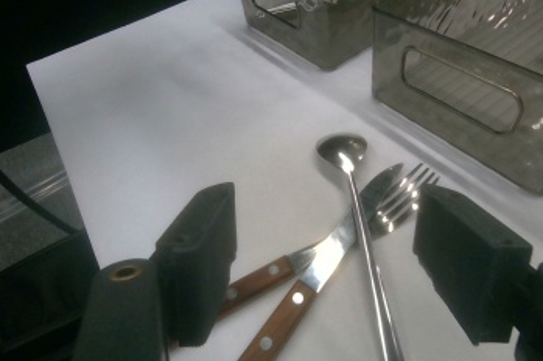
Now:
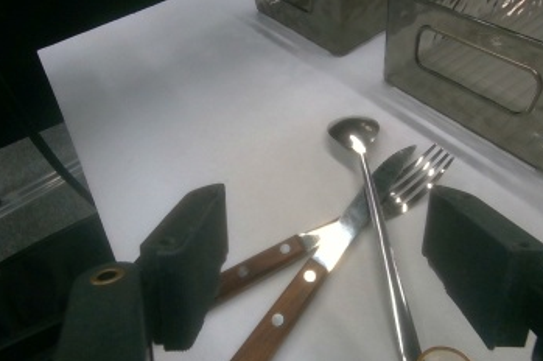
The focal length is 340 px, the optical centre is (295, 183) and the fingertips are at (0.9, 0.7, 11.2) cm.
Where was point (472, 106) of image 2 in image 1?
[457, 124]
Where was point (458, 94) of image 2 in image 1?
[443, 111]
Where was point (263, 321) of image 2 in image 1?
[252, 344]
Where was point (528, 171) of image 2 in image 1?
[512, 189]
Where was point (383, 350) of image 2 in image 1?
out of view
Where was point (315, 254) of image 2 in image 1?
[303, 275]
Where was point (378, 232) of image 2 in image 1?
[365, 252]
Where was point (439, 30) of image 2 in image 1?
[423, 51]
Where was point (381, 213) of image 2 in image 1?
[368, 233]
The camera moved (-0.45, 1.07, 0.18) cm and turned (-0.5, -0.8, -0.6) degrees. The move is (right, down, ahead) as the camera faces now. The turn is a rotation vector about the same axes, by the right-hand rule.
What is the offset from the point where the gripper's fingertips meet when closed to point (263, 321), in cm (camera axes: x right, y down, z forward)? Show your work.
Same point in image 1: (252, 344)
Lens distortion: small
Corrected for the turn = (252, 344) rotated by (0.5, 0.8, 0.6) degrees = (255, 340)
Disparity in y = 340 − 321 = 19 px
Pixels from centre = 340 − 183 = 157 px
Depth = (focal length × move down − pixels from centre × move ahead) / disparity = (340 × 1.07 − 157 × 0.18) / 19 = (363.8 − 28.26) / 19 = 335.54 / 19 = 17.7 cm
Right of the camera = (x − centre x) × depth / focal length = (263 − 295) × 17.7 / 340 = -1.7 cm
Down from the camera = (y − centre y) × depth / focal length = (321 − 183) × 17.7 / 340 = 7.2 cm
Offset = (right, down, depth) − fingertips = (-1.7, 7.2, 17.7) − (0.9, 0.7, 11.2) = (-2.6, 6.5, 6.5) cm
Between the fingers? no
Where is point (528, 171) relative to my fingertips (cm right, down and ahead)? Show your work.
Same point in image 1: (512, 189)
Lens distortion: small
Corrected for the turn = (512, 189) rotated by (0.5, 0.8, 0.6) degrees = (519, 188)
Disparity in y = 188 − 171 = 17 px
Pixels from centre = 188 − 183 = 5 px
Depth = (focal length × move down − pixels from centre × move ahead) / disparity = (340 × 1.07 − 5 × 0.18) / 17 = (363.8 − 0.9) / 17 = 362.9 / 17 = 21.3 cm
Right of the camera = (x − centre x) × depth / focal length = (528 − 295) × 21.3 / 340 = 14.6 cm
Down from the camera = (y − centre y) × depth / focal length = (171 − 183) × 21.3 / 340 = -0.8 cm
Offset = (right, down, depth) − fingertips = (14.6, -0.8, 21.3) − (0.9, 0.7, 11.2) = (13.7, -1.5, 10.1) cm
Between the fingers? no
